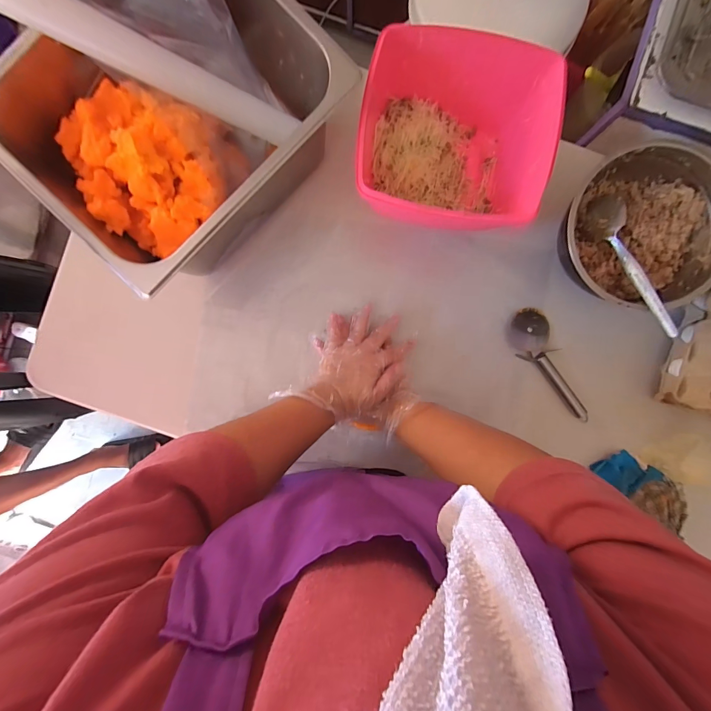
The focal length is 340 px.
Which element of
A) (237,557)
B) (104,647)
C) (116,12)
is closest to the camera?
(104,647)

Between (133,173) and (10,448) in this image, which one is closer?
(133,173)

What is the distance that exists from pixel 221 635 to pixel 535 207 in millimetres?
447

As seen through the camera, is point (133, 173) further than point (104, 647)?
Yes

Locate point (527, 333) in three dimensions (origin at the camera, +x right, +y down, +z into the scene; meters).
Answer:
(0.250, -0.032, 0.489)

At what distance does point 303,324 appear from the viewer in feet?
1.656

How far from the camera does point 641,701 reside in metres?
0.129

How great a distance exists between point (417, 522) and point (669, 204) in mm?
526

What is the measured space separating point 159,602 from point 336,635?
9.0 cm

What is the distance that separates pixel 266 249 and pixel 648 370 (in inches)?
22.83

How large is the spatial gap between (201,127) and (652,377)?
677 millimetres

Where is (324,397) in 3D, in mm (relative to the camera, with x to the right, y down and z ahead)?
(-38, 51, 403)

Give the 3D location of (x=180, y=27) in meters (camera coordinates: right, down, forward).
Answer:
(-0.178, -0.334, 0.341)

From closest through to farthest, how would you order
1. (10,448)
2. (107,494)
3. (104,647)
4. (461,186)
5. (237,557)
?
1. (104,647)
2. (237,557)
3. (107,494)
4. (461,186)
5. (10,448)

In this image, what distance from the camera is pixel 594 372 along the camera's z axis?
0.496 m

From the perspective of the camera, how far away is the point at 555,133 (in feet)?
1.201

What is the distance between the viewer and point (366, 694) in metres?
0.108

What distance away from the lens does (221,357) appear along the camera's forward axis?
483 millimetres

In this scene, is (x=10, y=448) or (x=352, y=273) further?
(x=10, y=448)

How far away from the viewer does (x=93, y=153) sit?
0.355 m

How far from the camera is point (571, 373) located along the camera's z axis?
1.623 feet

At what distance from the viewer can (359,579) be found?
14.6cm

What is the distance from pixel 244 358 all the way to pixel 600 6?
0.944 m
